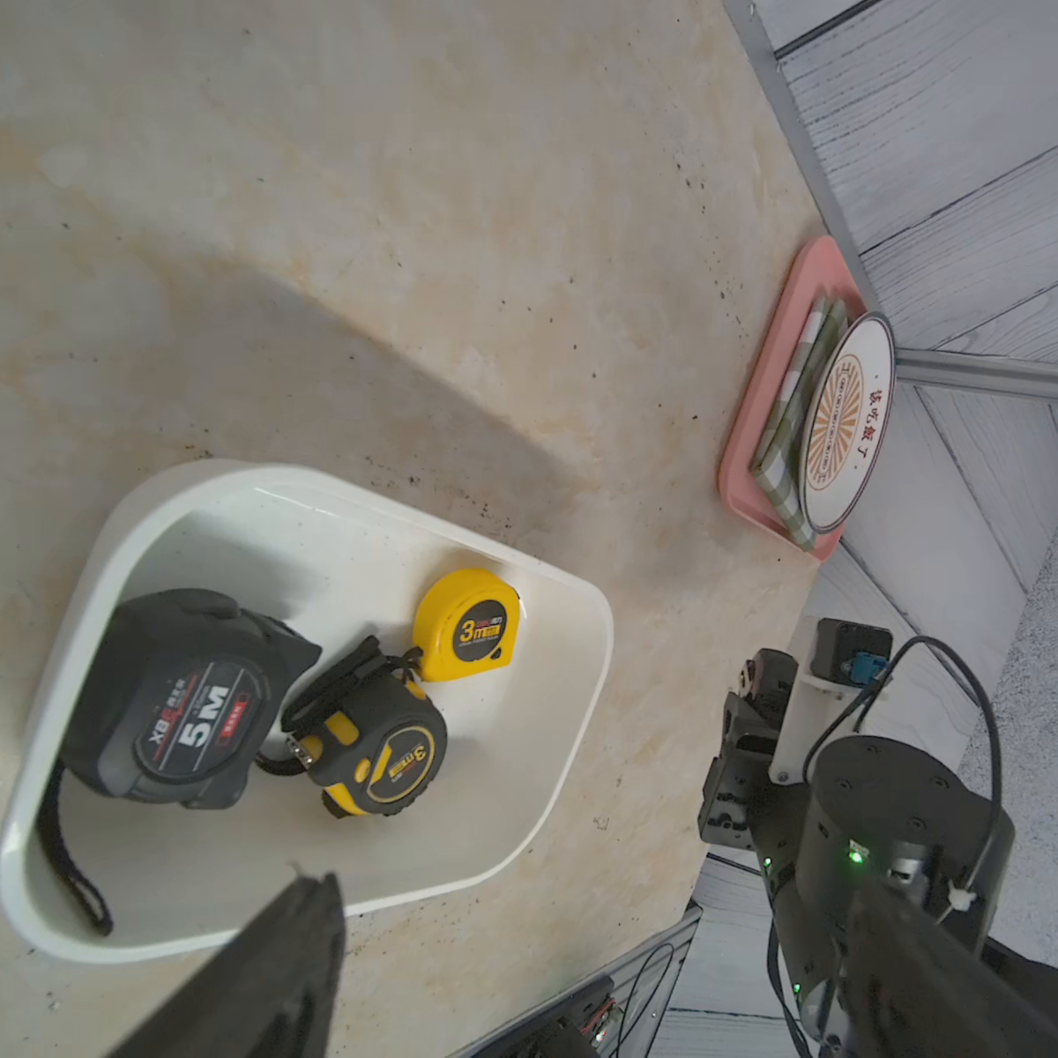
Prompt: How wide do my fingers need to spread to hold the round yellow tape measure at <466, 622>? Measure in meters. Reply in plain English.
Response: Side to side, the width of the round yellow tape measure at <466, 622> is about 0.059 m.

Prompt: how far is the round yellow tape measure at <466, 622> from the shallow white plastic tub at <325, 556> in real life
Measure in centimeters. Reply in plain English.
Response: The round yellow tape measure at <466, 622> lies at a distance from the shallow white plastic tub at <325, 556> of about 7.5 cm.

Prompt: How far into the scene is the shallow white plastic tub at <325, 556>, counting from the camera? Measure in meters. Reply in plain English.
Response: From the lens, the shallow white plastic tub at <325, 556> is about 0.268 m away.

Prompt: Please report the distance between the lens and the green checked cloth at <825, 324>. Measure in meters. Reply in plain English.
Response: The green checked cloth at <825, 324> appears at a camera distance of 0.506 m.

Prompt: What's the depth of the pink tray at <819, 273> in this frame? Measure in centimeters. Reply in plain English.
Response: The z-distance from the camera to the pink tray at <819, 273> is 48.7 cm.

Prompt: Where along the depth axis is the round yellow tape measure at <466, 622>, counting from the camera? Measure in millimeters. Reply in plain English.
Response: Measured from the camera, the round yellow tape measure at <466, 622> is 305 mm away.

